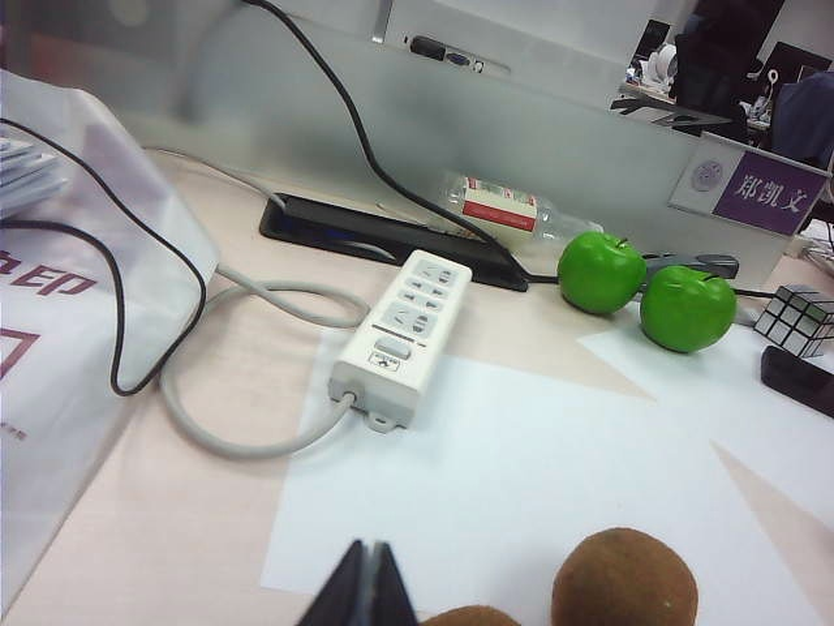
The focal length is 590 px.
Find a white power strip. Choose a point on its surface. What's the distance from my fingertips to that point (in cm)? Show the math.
Where the fingertips would meet: pixel (370, 551), depth ≈ 9.5 cm
White power strip: pixel (386, 365), depth ≈ 35.1 cm
Forward = object depth − fingertip depth = 35.1 − 9.5 = 25.6 cm
Right of the fingertips ≈ -1.6 cm
Down from the fingertips ≈ -0.7 cm
Straight-line distance = √(forward² + right² + down²) = √(25.6² + (-1.6)² + (-0.7)²) = 25.7 cm
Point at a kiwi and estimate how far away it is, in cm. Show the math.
Location: (620, 579)
Opposite edges: (557, 577), (692, 577)
Size in pixels = 692 − 557 = 135 px
Physical size ≈ 5.9 cm
Depth = focal length × physical size ÷ size in pixels = 590 × 5.9 ÷ 135 = 25.8 cm
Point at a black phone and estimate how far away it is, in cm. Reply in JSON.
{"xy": [789, 374], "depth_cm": 56.1}
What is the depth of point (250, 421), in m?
0.33
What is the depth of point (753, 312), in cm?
71.5
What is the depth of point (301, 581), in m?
0.26
